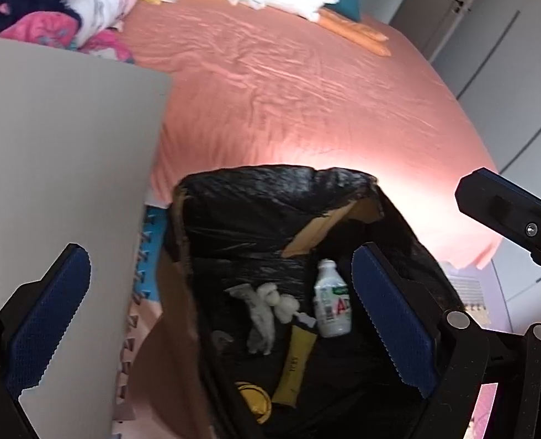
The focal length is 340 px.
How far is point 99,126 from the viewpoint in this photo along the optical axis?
252 millimetres

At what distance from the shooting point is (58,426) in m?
0.135

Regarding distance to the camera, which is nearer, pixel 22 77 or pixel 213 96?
pixel 22 77

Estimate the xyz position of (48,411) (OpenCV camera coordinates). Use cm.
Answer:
(-11.4, 11.4, 13.7)

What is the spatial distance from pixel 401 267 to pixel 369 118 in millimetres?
701

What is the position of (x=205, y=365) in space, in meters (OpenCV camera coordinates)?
(-0.056, 0.141, 0.298)

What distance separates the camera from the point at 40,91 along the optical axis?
0.788ft

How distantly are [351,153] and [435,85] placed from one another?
1.045 meters

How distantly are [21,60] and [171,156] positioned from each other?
518mm

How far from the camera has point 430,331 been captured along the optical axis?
3.08 inches

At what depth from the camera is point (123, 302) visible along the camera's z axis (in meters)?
0.193

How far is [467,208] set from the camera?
12.9 centimetres

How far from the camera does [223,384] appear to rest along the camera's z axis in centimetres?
27.2

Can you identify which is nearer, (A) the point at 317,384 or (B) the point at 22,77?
(B) the point at 22,77

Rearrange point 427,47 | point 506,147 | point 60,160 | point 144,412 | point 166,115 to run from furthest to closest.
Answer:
point 427,47 > point 506,147 > point 166,115 > point 144,412 > point 60,160

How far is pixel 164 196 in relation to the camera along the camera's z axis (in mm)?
826

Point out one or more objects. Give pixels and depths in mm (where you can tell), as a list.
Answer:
- small white bottle (332, 300): 574 mm
- bed (305, 99): 957 mm
- grey desk (12, 143): 204 mm
- round gold lid (255, 400)
- yellow sachet (296, 367): 492 mm
- trash box (332, 209): 548 mm

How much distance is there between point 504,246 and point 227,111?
1.915 m
